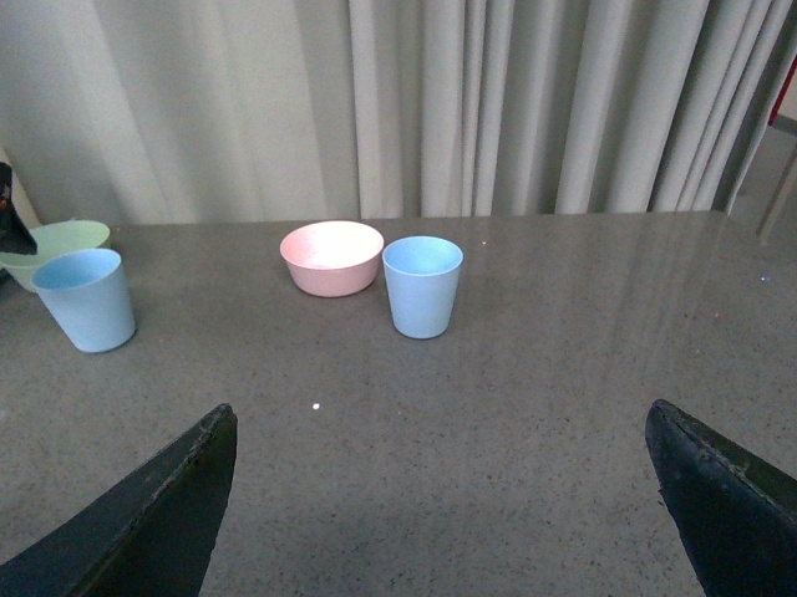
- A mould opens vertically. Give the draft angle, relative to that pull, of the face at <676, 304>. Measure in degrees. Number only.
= 90
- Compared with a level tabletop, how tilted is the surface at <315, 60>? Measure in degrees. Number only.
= 85
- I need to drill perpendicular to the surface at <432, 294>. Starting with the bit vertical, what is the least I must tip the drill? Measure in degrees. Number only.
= 81
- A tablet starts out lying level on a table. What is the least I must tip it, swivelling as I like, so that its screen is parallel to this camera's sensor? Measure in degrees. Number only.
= 58
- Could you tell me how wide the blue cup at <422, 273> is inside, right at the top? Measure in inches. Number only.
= 2.7
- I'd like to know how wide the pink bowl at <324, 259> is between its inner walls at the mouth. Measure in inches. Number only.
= 4.7
